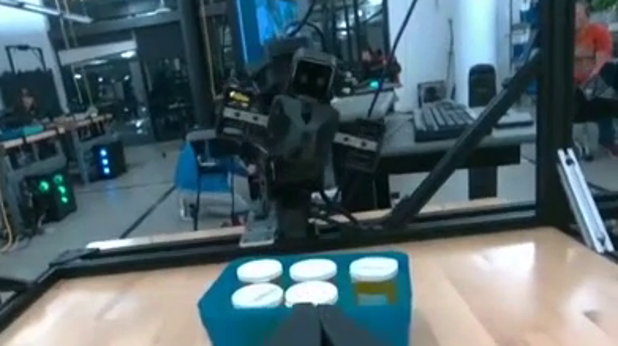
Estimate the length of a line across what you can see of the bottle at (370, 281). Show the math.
Physical span ≈ 3.9 cm
Opposite edges: (351, 281), (395, 281)
Apparent span = 395 - 351 = 44 px
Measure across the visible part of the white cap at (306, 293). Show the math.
Physical span ≈ 4.4 cm
Opposite edges: (284, 294), (337, 292)
Apparent span = sqrt((337 - 284)^2 + (294 - 292)^2) = 53 px
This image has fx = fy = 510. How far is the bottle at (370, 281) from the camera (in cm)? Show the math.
Depth = focal length * physical span / apparent span = 510 * 3.9 / 44 = 45.2 cm
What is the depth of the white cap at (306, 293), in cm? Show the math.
Depth = focal length * physical span / apparent span = 510 * 4.4 / 53 = 42.3 cm
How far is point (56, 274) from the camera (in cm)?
75.4
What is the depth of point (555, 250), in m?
0.629
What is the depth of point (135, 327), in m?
0.577
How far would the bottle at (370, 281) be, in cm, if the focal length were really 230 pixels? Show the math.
Depth = focal length * physical span / apparent span = 230 * 3.9 / 44 = 20.4 cm
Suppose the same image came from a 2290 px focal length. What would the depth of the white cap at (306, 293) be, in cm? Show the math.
Depth = focal length * physical span / apparent span = 2290 * 4.4 / 53 = 190.1 cm
